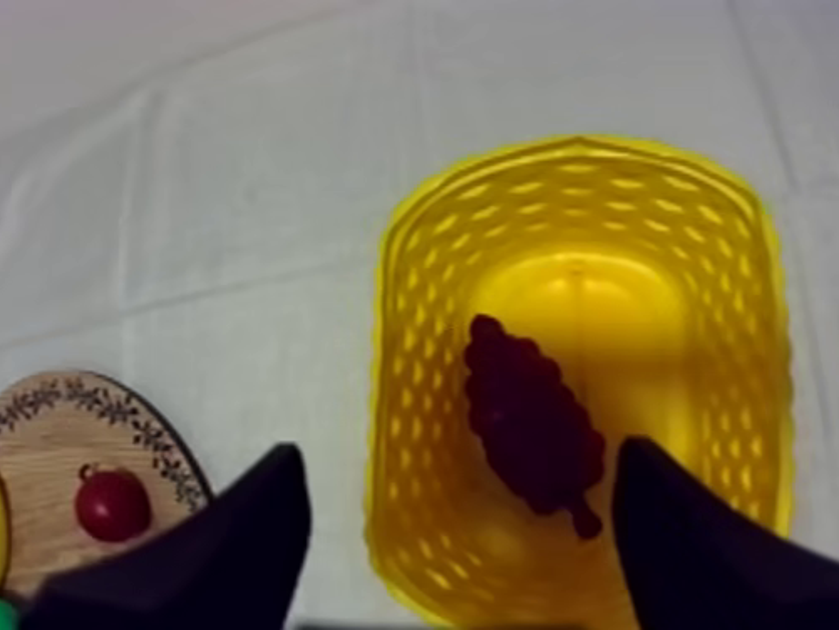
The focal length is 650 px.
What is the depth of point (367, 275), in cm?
39.8
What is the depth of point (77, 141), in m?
0.46
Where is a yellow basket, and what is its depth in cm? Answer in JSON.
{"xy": [593, 237], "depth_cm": 37.0}
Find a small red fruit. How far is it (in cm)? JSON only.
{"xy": [113, 503], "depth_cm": 34.5}
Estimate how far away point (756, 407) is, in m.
0.28
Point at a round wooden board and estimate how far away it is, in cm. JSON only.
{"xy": [66, 423], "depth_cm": 39.8}
